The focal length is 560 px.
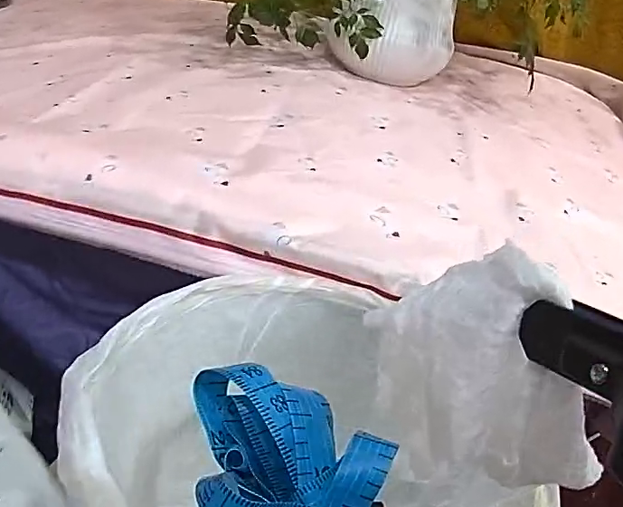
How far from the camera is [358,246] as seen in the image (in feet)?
1.198

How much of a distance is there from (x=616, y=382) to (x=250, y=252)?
0.271 meters

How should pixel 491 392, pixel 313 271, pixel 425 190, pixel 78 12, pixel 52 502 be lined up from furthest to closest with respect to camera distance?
pixel 78 12, pixel 425 190, pixel 313 271, pixel 52 502, pixel 491 392

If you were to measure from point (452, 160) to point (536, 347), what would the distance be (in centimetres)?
39.6

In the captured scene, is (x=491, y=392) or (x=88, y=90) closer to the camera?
(x=491, y=392)

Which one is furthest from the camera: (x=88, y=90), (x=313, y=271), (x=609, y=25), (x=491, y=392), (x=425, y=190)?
(x=609, y=25)

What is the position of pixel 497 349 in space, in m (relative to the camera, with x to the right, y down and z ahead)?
(0.059, 0.029, 0.169)

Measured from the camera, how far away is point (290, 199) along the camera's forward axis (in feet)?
1.294

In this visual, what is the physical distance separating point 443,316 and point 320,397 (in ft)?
0.241

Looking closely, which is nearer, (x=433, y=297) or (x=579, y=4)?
(x=433, y=297)

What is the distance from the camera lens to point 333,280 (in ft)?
1.177

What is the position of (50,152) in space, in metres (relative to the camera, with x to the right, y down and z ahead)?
(-0.195, -0.084, 0.387)

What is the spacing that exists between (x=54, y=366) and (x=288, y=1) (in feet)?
1.820

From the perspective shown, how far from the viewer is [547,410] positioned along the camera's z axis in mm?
161

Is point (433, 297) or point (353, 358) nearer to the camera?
point (433, 297)

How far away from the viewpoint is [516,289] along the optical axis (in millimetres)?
164

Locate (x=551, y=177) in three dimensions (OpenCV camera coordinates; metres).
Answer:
(0.254, -0.090, 0.558)

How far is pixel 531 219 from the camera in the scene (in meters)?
0.460

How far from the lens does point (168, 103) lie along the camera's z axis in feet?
1.703

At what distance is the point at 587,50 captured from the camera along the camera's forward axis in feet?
2.619

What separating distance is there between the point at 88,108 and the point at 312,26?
0.916ft

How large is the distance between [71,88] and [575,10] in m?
0.513

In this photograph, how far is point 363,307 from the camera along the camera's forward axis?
355 millimetres
